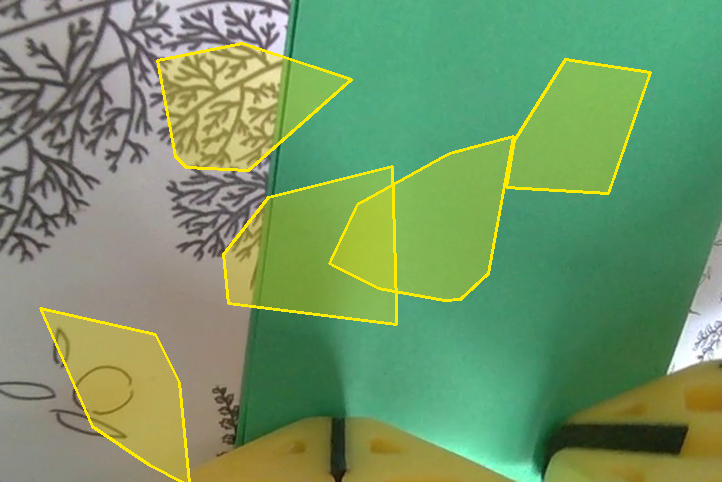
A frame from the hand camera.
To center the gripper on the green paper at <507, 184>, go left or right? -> right
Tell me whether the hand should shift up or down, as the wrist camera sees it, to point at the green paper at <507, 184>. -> up
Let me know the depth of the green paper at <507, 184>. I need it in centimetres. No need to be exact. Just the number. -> 9
